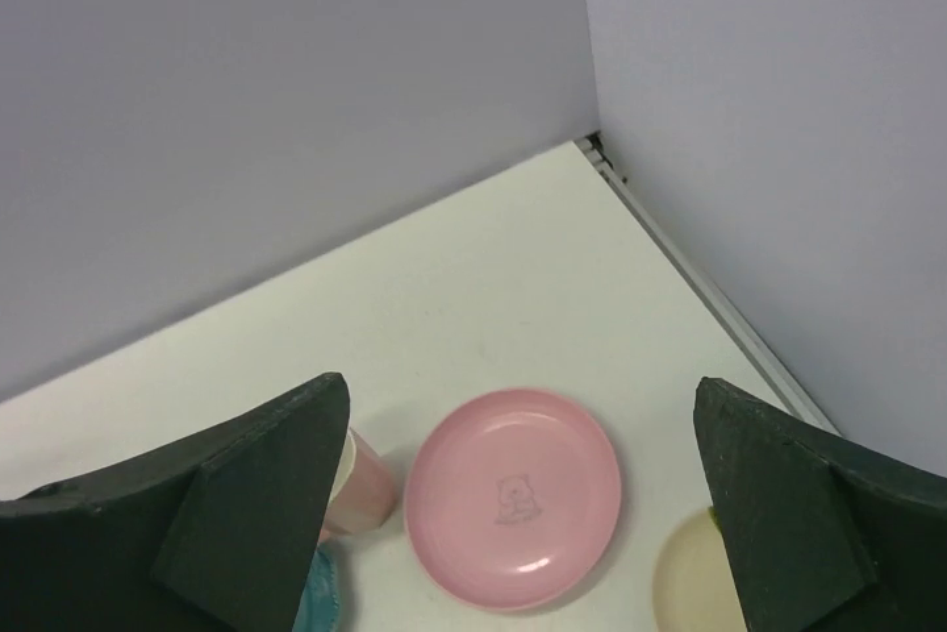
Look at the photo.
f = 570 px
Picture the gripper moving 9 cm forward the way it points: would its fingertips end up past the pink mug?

No.

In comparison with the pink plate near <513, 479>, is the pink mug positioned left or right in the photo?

Left.

